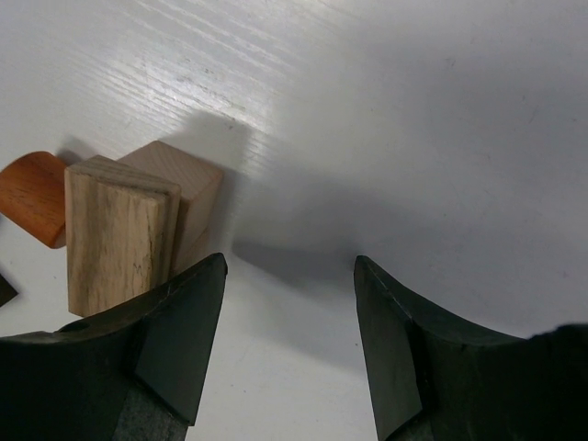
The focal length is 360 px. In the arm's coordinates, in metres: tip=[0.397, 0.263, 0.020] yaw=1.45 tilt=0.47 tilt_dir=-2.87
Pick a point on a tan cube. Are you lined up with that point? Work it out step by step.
Tan cube: at (188, 179)
Where the gripper would land: (291, 257)
Offset right in the image ≈ -0.032 m
Offset up in the image ≈ 0.039 m
Image right, in the arm's axes = (cos(yaw), sin(yaw)) = (cos(1.45), sin(1.45)) = (0.121, 0.993)
Image up, in the arm's axes = (-sin(yaw), cos(yaw)) = (-0.993, 0.121)
Move = offset right × image right + offset up × image up = -0.032 × (0.121, 0.993) + 0.039 × (-0.993, 0.121) = (-0.043, -0.027) m
New position = tip + move = (0.397, 0.263) + (-0.043, -0.027) = (0.354, 0.236) m
Length of the move = √((-0.043)² + (-0.027)²) = 0.051 m
Lined up (within 0.02 m)? 0.051 ≥ 0.02, so no
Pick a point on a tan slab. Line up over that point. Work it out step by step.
Tan slab: at (120, 234)
Where the gripper would land: (291, 257)
Offset right in the image ≈ -0.043 m
Offset up in the image ≈ 0.030 m
Image right, in the arm's axes = (cos(yaw), sin(yaw)) = (cos(1.45), sin(1.45)) = (0.121, 0.993)
Image up, in the arm's axes = (-sin(yaw), cos(yaw)) = (-0.993, 0.121)
Move = offset right × image right + offset up × image up = -0.043 × (0.121, 0.993) + 0.030 × (-0.993, 0.121) = (-0.035, -0.039) m
New position = tip + move = (0.397, 0.263) + (-0.035, -0.039) = (0.362, 0.224) m
Length of the move = √((-0.035)² + (-0.039)²) = 0.052 m
Lined up before moving (within 0.02 m)? 0.052 ≥ 0.02, so no
